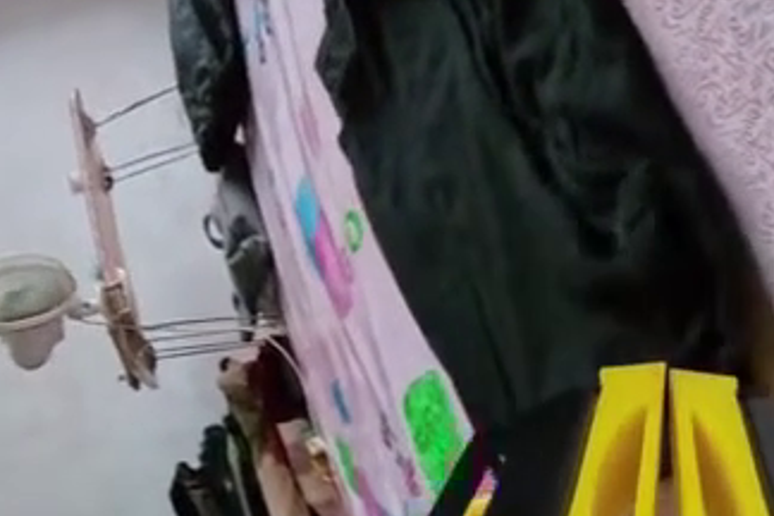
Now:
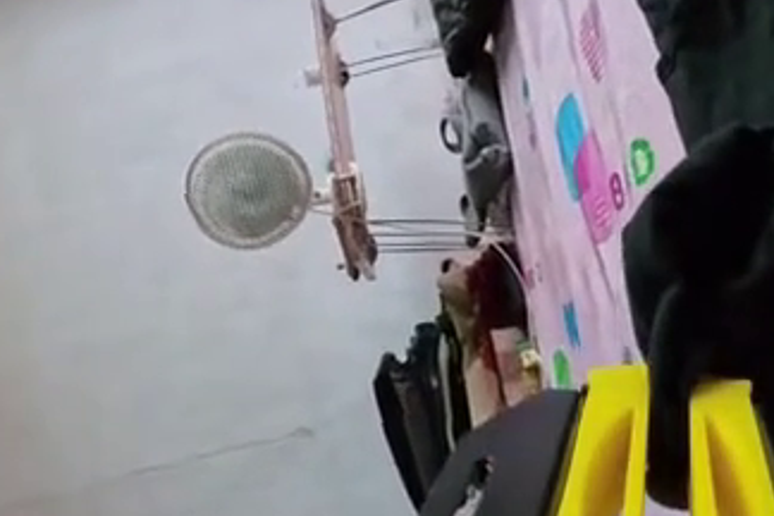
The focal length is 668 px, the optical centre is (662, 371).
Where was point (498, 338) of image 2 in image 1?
[284, 430]
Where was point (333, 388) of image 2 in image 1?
[130, 507]
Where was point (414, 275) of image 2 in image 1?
[194, 379]
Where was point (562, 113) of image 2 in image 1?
[300, 197]
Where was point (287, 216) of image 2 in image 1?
[60, 330]
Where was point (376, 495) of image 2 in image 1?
out of view
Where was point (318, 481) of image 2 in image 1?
out of view
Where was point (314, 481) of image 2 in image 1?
out of view
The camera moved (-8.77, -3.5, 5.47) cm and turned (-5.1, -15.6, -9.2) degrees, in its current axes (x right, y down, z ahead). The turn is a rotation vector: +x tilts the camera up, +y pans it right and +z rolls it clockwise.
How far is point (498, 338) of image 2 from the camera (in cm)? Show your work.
Match in image 1: (284, 430)
Lens distortion: too large to triangulate
Depth ≈ 172.5 cm
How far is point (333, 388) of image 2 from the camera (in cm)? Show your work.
Match in image 1: (130, 507)
Lens distortion: too large to triangulate
Depth ≈ 215.1 cm
